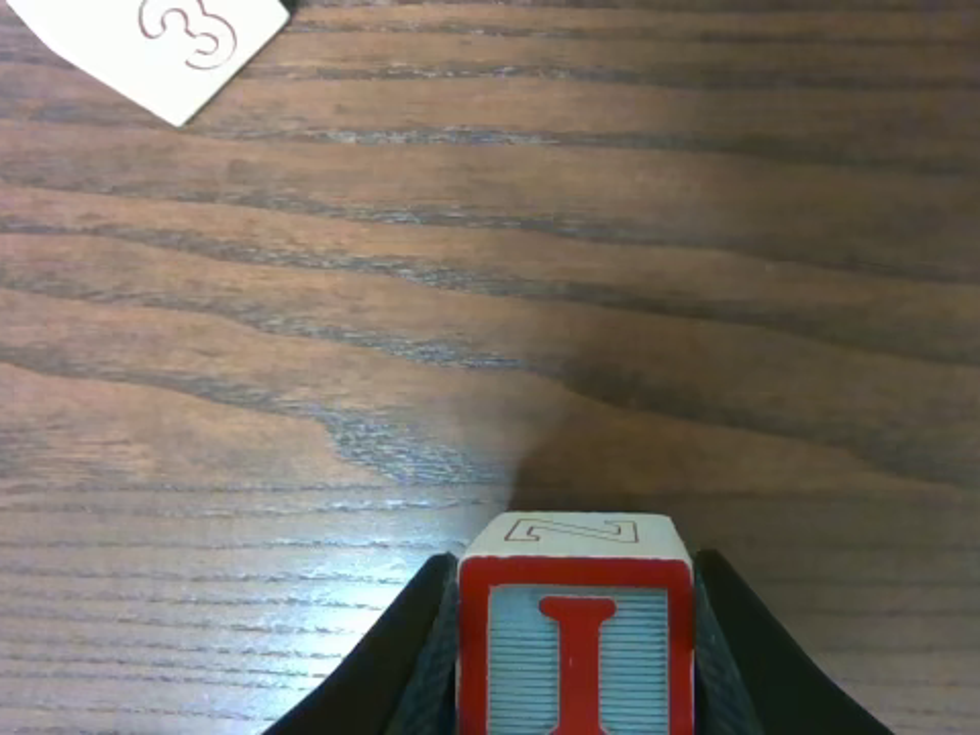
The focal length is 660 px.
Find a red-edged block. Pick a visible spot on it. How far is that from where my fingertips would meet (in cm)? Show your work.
Where the fingertips would meet: at (562, 607), depth ≈ 9.5 cm
Red-edged block: at (576, 578), depth ≈ 8.0 cm
Forward = object depth - fingertip depth = 8.0 - 9.5 = -1.5 cm
Right of the fingertips ≈ 0.2 cm
Down from the fingertips ≈ -0.9 cm
Distance = √(forward² + right² + down²) = √((-1.5)² + 0.2² + (-0.9)²) = 1.8 cm
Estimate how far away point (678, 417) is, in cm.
11.5
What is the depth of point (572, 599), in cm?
8.0
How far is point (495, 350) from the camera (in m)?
0.118
